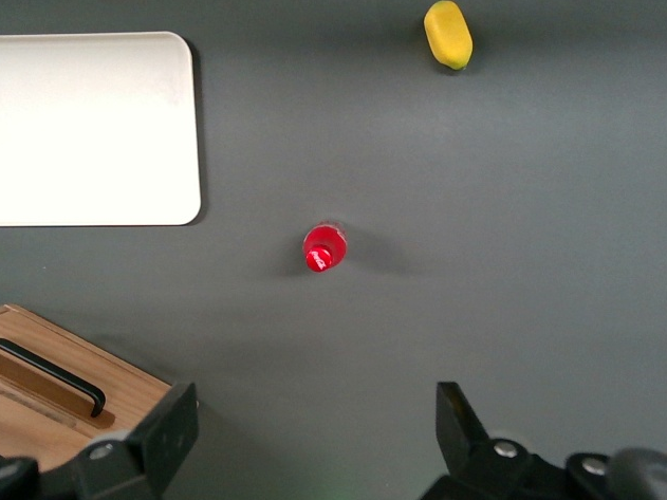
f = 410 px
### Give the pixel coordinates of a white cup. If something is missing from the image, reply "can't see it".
can't see it

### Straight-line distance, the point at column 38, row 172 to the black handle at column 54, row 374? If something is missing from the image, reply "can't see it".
305 millimetres

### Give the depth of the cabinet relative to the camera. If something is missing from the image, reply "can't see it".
595 millimetres

